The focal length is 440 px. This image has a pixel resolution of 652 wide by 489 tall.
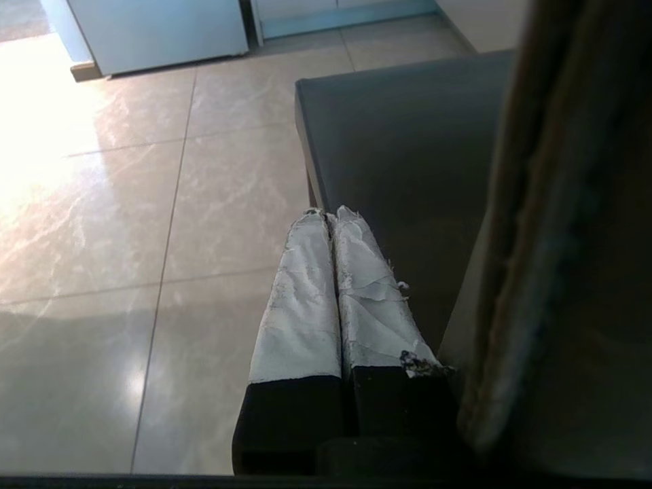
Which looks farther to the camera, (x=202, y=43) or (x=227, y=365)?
(x=202, y=43)

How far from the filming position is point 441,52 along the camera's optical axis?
1.767 meters

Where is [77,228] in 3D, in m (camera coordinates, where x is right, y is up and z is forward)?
(-0.729, 0.048, 1.226)

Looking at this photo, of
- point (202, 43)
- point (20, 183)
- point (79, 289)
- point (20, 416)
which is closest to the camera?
point (20, 416)

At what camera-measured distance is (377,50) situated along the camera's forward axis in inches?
72.65

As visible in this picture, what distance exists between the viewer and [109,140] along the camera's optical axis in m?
1.538

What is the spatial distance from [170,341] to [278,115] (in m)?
0.934

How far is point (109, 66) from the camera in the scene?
172.3 cm

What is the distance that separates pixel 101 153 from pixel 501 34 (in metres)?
1.306

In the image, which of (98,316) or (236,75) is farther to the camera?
(236,75)

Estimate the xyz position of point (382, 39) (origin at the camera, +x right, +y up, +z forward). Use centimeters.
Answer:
(23.8, 87.6, 190.6)

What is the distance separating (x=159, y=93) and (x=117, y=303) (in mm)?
1064

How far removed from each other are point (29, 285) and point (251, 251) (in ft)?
1.949

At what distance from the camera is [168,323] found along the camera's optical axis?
979 millimetres

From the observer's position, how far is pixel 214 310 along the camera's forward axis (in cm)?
99.7

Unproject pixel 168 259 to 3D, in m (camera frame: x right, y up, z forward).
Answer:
(-0.414, -0.037, 1.119)

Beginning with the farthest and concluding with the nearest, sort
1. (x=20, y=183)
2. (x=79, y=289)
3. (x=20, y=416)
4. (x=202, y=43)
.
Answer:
1. (x=202, y=43)
2. (x=20, y=183)
3. (x=79, y=289)
4. (x=20, y=416)

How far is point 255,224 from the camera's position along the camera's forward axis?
3.897 feet

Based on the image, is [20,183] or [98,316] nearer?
[98,316]

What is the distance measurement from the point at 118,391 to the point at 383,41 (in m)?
1.696

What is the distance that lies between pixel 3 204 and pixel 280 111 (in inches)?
38.29

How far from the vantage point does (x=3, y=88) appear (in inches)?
75.29

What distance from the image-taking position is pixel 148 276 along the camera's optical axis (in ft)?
3.550
